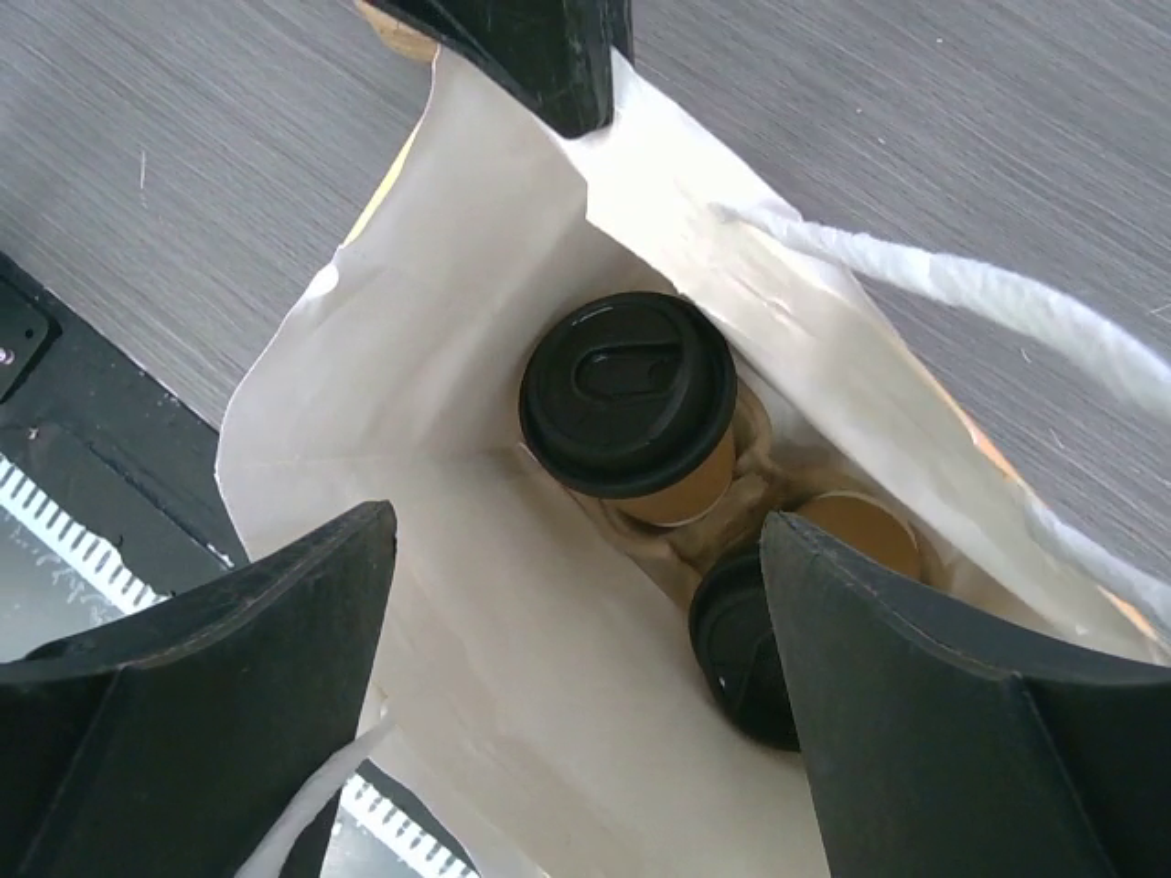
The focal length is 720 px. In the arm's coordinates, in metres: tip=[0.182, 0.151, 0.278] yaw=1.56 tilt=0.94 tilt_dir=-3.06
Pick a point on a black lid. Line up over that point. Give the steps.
Black lid: pixel (628, 388)
Going straight down, the gripper lands at: (642, 499)
Offset right in the image ≈ 0.003 m
Offset up in the image ≈ 0.044 m
Image right, in the arm's axes = (cos(yaw), sin(yaw)) = (cos(1.56), sin(1.56)) = (0.011, 1.000)
Image up, in the arm's axes = (-sin(yaw), cos(yaw)) = (-1.000, 0.011)
Move = offset right · image right + offset up · image up = 0.003 · (0.011, 1.000) + 0.044 · (-1.000, 0.011) = (-0.044, 0.003) m
Goal = tip + move = (0.182, 0.151) + (-0.044, 0.003) = (0.138, 0.154) m
Length of the move = √((-0.044)² + 0.003²) = 0.044 m
Lined up already (within 0.02 m)? 0.044 ≥ 0.02, so no
